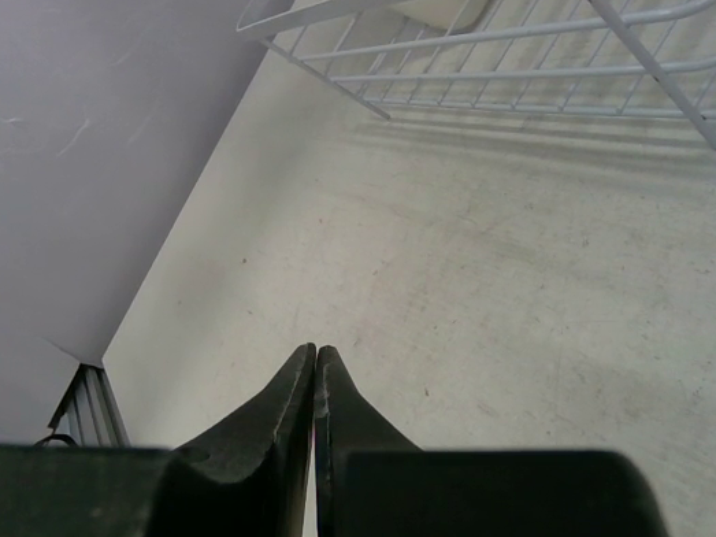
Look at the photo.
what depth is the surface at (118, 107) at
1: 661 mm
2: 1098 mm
1: 661 mm
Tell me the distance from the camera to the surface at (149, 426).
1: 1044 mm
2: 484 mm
2: 484 mm
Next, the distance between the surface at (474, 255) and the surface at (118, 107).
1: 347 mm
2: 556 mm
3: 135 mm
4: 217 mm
2: 556 mm
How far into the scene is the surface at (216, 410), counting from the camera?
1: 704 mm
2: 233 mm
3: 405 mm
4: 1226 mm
3: 405 mm
